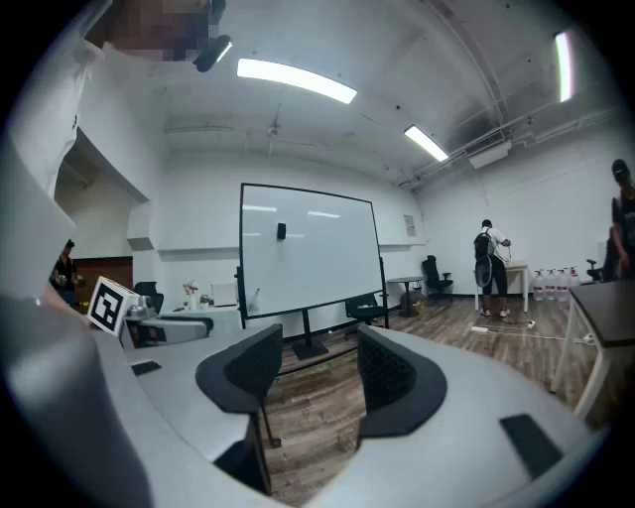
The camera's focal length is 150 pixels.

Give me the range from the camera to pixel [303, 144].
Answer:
~2.20 m.
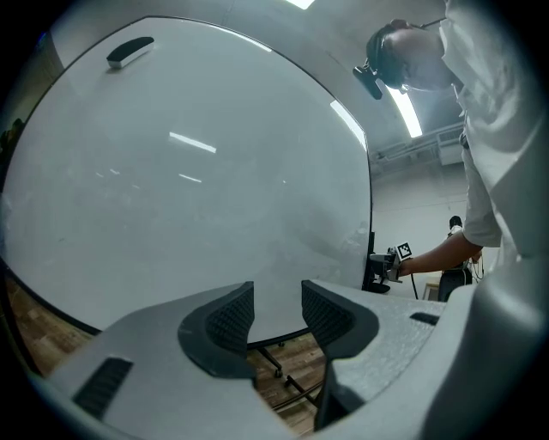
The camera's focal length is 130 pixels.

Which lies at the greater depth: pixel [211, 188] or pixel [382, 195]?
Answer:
Pixel [382, 195].
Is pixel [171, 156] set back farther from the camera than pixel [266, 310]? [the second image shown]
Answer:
Nope.
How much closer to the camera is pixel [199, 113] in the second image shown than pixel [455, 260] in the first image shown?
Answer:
2.94 m.
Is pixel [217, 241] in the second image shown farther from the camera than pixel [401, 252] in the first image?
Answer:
Nope.
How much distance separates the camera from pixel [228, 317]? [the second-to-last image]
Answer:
~1.28 m.
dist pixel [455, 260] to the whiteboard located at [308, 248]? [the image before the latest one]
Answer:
~4.26 m.
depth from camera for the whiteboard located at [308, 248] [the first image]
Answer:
~1.11 m.
